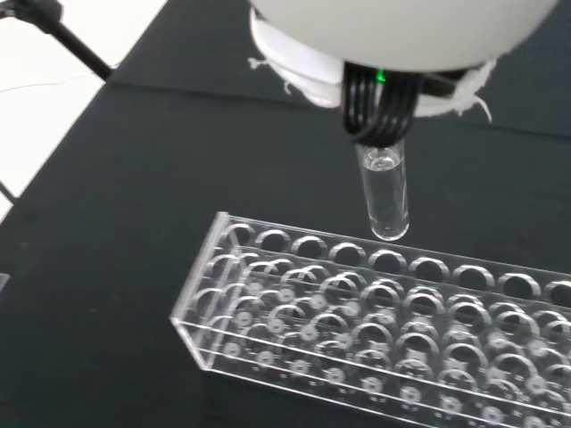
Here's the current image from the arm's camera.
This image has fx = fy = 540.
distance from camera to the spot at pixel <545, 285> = 36.9 cm
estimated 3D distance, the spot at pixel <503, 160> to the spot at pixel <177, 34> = 37.6 cm
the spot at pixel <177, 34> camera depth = 61.2 cm
